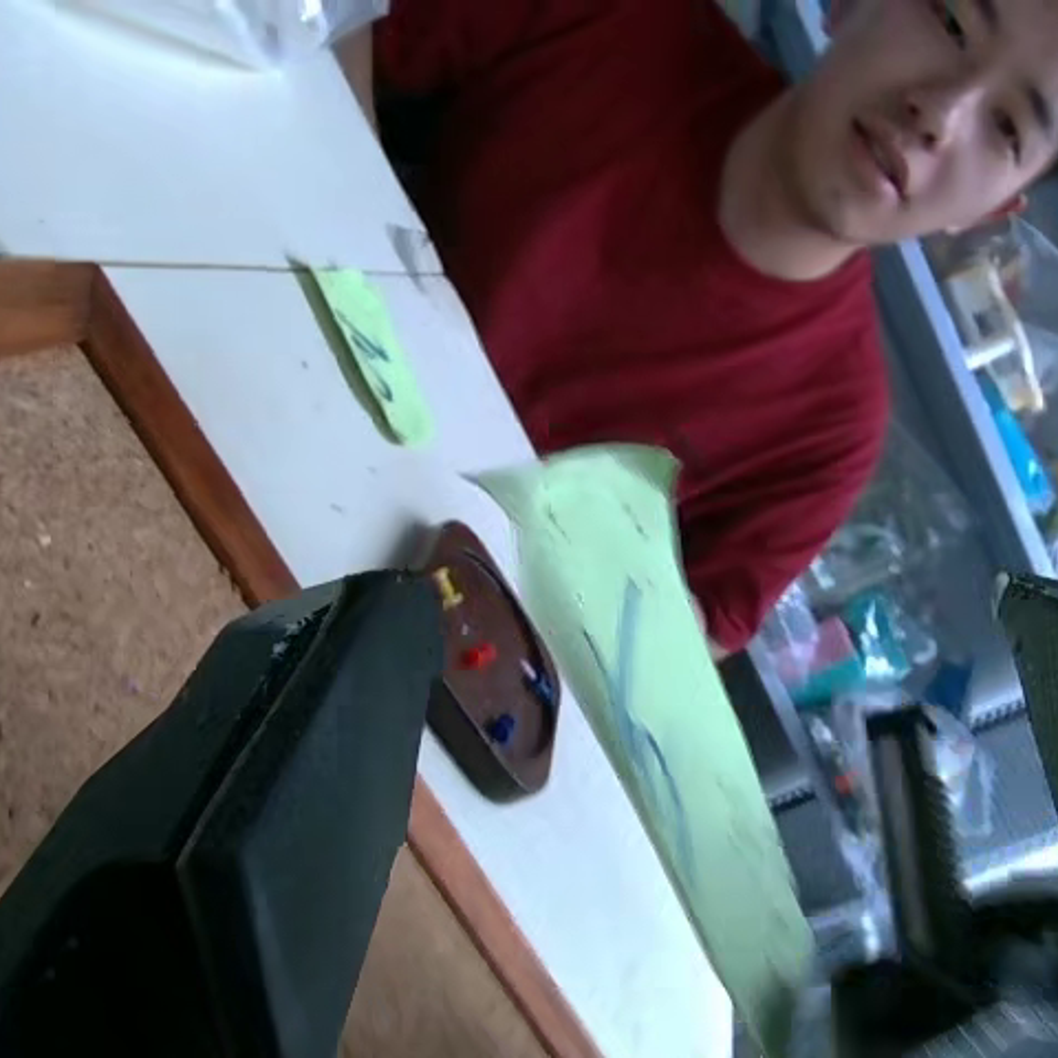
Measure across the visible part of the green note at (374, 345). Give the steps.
Physical size ≈ 8.7 cm
Edge pixels: (338, 269), (422, 444)
Size in pixels = √((422 − 338)² + (444 − 269)²) = 194 px
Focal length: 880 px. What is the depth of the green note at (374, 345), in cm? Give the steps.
Depth = focal length × physical size / size in pixels = 880 × 8.7 / 194 = 39.5 cm
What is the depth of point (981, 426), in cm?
102.9
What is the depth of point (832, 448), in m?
0.77
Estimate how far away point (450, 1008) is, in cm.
22.2
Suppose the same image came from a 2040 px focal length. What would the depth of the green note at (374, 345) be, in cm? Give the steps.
Depth = focal length × physical size / size in pixels = 2040 × 8.7 / 194 = 91.5 cm
